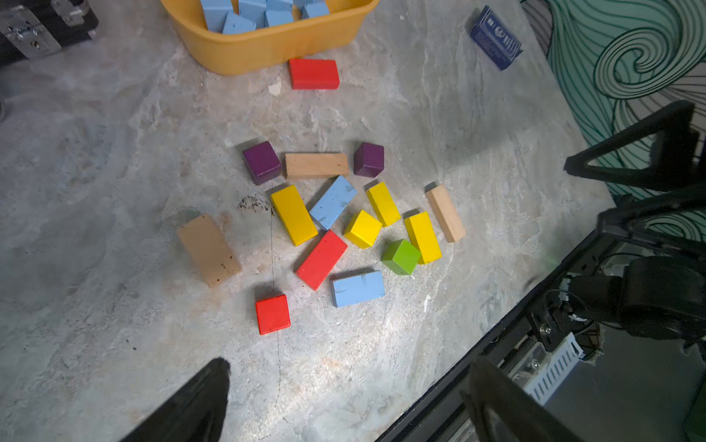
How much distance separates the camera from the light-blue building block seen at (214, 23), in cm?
27.3 centimeters
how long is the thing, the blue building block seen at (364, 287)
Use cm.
6.2 centimeters
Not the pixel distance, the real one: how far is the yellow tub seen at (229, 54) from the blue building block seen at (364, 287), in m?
0.269 meters
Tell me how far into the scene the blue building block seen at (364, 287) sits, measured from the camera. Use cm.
28.6 centimeters
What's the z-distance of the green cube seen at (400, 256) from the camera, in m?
0.290 meters
